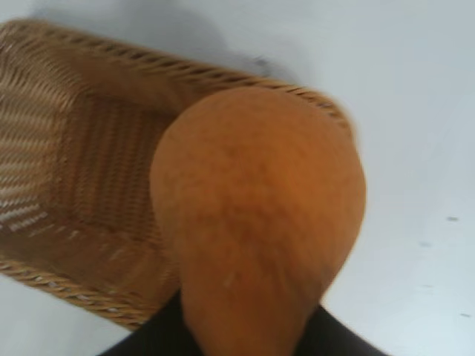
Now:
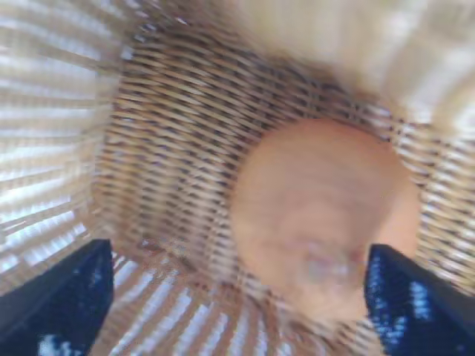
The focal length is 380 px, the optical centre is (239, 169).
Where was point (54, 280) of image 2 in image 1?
on the gripper
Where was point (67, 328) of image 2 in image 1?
on the gripper
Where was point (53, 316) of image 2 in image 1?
on the gripper
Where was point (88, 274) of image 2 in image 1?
on the gripper
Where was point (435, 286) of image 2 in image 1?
on the gripper
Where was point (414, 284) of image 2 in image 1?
on the gripper
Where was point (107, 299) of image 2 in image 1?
on the gripper
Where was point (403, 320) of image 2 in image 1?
on the gripper
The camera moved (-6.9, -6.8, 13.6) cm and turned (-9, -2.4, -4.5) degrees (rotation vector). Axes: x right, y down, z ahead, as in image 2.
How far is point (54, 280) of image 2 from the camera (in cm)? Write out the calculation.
Same point in image 1: it moves with the camera, so can't triangulate
Depth ≈ 9.0 cm
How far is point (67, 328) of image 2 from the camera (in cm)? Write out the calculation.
Same point in image 1: it moves with the camera, so can't triangulate
Depth ≈ 8.0 cm
